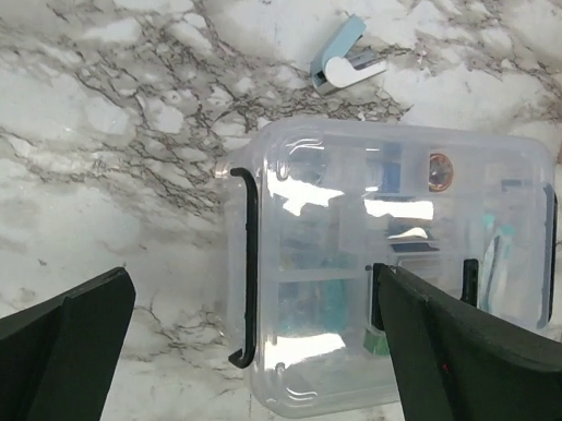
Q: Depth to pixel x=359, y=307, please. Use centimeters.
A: 24.6 centimeters.
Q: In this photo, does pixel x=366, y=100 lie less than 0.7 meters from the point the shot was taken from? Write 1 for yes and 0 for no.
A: 1
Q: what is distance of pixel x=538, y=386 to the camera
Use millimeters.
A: 61 millimeters.
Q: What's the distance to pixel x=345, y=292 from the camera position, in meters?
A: 0.241 meters.
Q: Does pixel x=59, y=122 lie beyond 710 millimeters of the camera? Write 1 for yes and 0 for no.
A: 0
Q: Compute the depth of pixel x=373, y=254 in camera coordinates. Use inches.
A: 9.7 inches.
